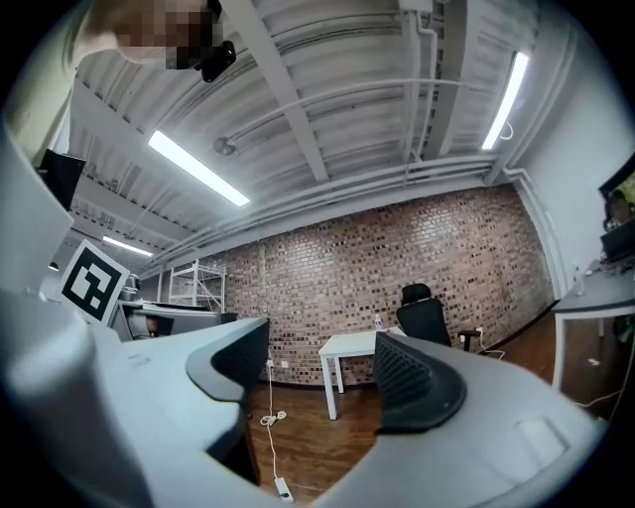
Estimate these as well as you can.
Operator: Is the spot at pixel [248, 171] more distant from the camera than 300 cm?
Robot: no
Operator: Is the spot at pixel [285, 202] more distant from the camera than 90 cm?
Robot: yes
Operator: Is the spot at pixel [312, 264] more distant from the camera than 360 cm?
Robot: no
